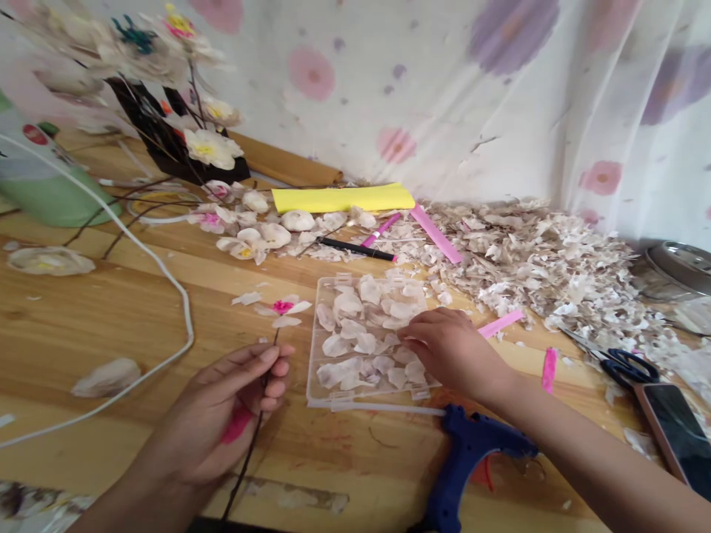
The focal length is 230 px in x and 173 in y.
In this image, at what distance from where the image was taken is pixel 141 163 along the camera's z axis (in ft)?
1.523

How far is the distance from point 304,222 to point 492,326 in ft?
1.177

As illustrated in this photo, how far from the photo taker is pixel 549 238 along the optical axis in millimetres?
350

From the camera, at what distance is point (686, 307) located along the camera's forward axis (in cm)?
37.3

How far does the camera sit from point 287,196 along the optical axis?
422 millimetres

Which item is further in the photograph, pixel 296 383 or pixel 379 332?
pixel 379 332

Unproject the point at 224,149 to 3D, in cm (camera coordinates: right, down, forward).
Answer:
(-16.2, -19.9, 33.7)

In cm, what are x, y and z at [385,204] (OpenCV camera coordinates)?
(6.2, -16.3, 45.7)

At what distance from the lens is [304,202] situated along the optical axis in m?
0.425

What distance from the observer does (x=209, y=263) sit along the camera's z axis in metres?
0.353

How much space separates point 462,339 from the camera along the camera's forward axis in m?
0.207

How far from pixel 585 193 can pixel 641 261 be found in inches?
9.66

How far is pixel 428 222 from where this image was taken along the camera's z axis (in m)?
0.441

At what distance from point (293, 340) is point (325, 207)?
291 mm

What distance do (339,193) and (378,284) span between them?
25.3cm

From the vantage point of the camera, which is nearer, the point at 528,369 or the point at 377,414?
the point at 377,414

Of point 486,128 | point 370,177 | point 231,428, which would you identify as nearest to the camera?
point 231,428

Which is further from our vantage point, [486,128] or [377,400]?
[486,128]

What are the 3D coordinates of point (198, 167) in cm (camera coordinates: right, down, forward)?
(-23.5, -20.3, 41.5)

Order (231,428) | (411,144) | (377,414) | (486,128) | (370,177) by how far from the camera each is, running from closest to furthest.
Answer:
(231,428), (377,414), (486,128), (411,144), (370,177)

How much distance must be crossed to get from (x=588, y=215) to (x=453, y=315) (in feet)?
1.403

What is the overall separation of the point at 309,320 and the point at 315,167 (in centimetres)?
39.9

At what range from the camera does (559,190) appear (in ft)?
1.231
